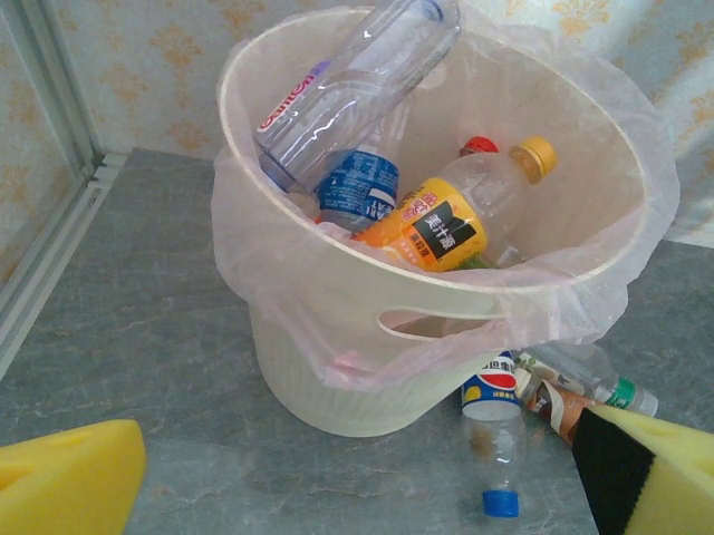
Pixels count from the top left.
Which lies at a greater distance from the gripper's fingertips, the orange-labelled bottle at column 446, row 223 or the blue-labelled bottle at column 357, row 190? Answer in JSON.
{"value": "blue-labelled bottle"}
Is the gap between the gripper fingertips and the large bottle at column 346, row 89 at most 10cm, measured in a straight line? Answer in JSON.
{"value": false}
